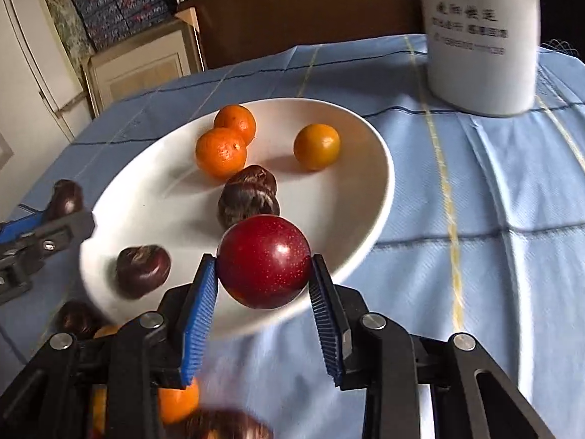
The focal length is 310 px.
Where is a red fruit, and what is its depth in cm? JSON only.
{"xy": [263, 254], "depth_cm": 11.0}
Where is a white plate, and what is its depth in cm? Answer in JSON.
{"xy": [162, 201], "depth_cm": 29.1}
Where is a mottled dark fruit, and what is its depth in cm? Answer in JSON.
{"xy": [143, 267], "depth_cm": 19.7}
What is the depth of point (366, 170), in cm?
21.9
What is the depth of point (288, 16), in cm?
98.5
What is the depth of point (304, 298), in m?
0.140
